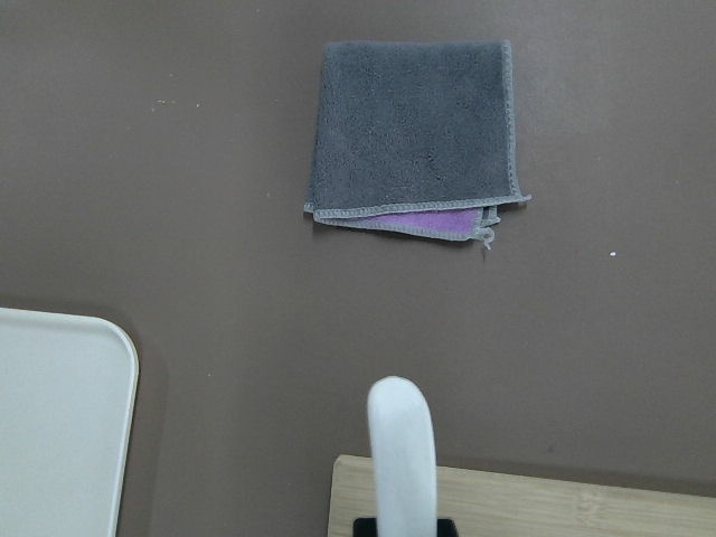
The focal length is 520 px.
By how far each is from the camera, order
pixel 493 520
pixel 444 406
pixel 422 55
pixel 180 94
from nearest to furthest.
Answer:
1. pixel 493 520
2. pixel 444 406
3. pixel 422 55
4. pixel 180 94

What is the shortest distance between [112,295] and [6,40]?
0.224 meters

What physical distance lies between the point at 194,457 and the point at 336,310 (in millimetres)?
131

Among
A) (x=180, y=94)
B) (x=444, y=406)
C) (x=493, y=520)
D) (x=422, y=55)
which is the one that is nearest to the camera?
(x=493, y=520)

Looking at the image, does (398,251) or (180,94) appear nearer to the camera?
(398,251)

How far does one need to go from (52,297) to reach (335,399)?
0.213m

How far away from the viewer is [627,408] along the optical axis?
301 millimetres

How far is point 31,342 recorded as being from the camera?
357mm

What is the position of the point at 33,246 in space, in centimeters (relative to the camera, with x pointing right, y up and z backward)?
(-23.3, 1.4, -36.9)

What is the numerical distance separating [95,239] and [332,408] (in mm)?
204

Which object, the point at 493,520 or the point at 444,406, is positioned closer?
the point at 493,520

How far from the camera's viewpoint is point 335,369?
1.076ft

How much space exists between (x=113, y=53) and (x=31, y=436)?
27.8 centimetres

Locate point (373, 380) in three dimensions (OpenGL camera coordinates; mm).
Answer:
(9, -71, -324)

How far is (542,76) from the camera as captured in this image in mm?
334

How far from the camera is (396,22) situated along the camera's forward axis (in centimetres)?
35.3

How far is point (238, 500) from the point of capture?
325 mm

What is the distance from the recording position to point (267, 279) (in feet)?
1.123

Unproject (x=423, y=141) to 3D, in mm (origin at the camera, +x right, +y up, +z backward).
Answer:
(41, 80, -332)

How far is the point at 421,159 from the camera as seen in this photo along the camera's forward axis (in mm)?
330

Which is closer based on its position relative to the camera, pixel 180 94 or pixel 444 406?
pixel 444 406

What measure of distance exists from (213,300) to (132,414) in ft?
0.302

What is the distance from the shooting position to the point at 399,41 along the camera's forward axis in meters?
0.351
